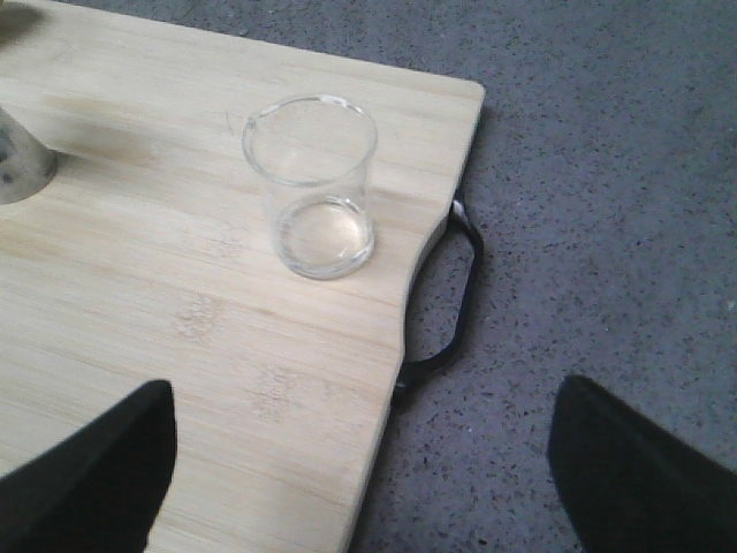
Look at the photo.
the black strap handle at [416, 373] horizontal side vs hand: Right.
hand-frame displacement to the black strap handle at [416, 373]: 0.018 m to the right, 0.046 m down, 0.092 m forward.
